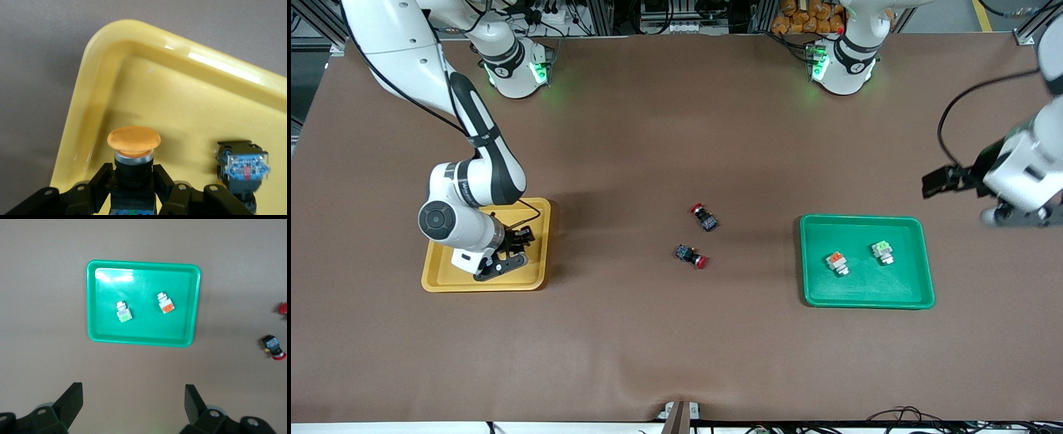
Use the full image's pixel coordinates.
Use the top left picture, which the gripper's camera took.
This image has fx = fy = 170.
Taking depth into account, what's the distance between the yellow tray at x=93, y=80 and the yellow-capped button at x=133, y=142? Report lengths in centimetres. It comes to 6.0 cm.
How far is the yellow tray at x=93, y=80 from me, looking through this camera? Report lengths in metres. That's 0.141 m.
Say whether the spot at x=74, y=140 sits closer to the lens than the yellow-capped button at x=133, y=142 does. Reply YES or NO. NO
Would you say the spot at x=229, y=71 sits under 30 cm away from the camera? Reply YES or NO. YES
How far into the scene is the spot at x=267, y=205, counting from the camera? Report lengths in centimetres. Roughly 19.1 cm.
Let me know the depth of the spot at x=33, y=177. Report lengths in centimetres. 19.8 cm, roughly.
